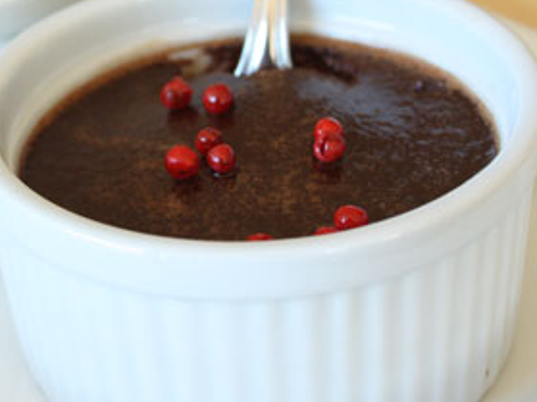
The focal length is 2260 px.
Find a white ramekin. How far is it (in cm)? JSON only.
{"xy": [278, 299], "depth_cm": 32.9}
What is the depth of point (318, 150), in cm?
36.4
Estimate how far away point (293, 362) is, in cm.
33.5
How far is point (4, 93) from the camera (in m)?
0.384
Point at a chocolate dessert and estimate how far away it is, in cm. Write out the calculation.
Location: (258, 141)
Opposite edges: (24, 156), (493, 129)
Apparent span = √((493 - 24)² + (156 - 129)²) = 470 px
Real span ≈ 7.8 cm
Distance = focal length · real span / apparent span = 2260 · 7.8 / 470 = 37.5 cm
